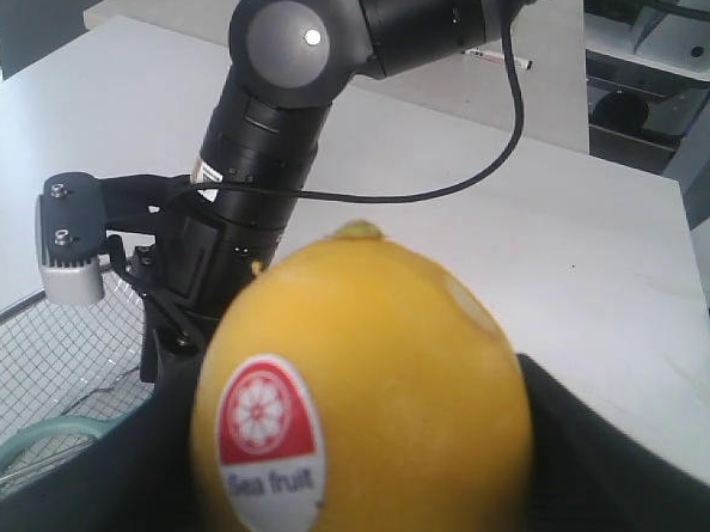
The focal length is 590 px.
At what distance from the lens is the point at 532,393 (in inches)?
3.86

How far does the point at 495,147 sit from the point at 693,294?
267 mm

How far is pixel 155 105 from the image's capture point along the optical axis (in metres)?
0.656

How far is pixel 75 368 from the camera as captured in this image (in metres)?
0.391

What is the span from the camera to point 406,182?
62.7 centimetres

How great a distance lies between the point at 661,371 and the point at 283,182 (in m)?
0.373

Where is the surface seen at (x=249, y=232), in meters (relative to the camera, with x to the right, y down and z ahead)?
(-0.053, -0.017, 0.294)

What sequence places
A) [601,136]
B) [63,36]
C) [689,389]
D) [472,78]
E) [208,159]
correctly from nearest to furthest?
[208,159], [689,389], [472,78], [63,36], [601,136]

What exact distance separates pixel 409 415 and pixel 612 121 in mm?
2128

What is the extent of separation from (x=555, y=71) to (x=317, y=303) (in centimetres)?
90.5

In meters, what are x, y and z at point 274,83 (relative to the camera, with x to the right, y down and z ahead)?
(-0.035, -0.080, 0.254)

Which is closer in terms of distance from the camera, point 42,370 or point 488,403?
point 488,403

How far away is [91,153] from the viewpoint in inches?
22.79

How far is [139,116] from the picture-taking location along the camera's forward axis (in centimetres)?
63.6

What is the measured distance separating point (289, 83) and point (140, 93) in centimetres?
48.5

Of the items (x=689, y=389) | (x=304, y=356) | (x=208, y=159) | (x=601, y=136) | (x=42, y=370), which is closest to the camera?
(x=304, y=356)

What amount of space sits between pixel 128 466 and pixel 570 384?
441 mm

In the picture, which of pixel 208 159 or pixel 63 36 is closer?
pixel 208 159

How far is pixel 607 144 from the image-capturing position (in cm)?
186.6

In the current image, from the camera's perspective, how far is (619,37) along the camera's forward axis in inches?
77.70

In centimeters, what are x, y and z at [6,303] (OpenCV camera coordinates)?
(-25.5, 2.7, 43.7)

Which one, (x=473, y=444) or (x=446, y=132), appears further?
(x=446, y=132)

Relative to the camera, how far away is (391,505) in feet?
0.253
